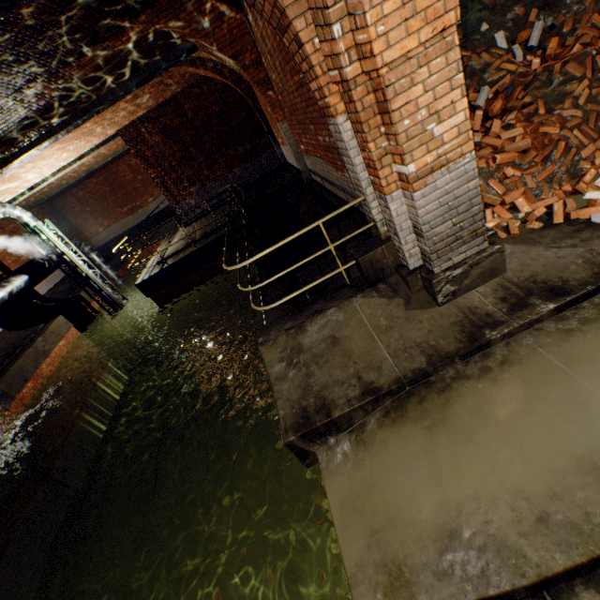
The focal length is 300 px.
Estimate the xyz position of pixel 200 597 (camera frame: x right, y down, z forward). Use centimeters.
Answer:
(-241, 717, 723)

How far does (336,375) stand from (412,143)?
2.53m

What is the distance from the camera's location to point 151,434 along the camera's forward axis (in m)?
12.3

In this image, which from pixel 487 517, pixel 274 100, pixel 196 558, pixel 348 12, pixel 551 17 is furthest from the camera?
pixel 196 558

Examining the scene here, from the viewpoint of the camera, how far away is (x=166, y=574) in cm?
794

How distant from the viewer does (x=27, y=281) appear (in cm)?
1236

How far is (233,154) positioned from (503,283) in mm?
11198

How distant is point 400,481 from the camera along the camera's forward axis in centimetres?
268

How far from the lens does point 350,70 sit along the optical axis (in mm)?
2568

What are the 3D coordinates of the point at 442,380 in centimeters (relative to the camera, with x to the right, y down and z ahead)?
(146, 83, 309)

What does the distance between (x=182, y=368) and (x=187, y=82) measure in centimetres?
1213

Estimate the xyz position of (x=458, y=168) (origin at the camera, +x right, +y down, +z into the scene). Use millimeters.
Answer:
(1539, -1276, 2906)

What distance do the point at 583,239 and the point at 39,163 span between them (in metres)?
14.2

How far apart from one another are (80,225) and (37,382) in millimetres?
14224

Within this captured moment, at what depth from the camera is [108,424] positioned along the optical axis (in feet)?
42.3

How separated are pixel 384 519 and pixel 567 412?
1.73 m

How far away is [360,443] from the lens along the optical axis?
3.16 metres

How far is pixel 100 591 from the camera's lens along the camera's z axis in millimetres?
8219

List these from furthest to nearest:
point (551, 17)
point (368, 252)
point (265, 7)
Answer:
1. point (551, 17)
2. point (368, 252)
3. point (265, 7)

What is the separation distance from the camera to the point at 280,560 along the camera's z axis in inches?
275

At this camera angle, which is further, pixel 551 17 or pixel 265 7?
pixel 551 17

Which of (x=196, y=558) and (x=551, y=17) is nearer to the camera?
(x=551, y=17)
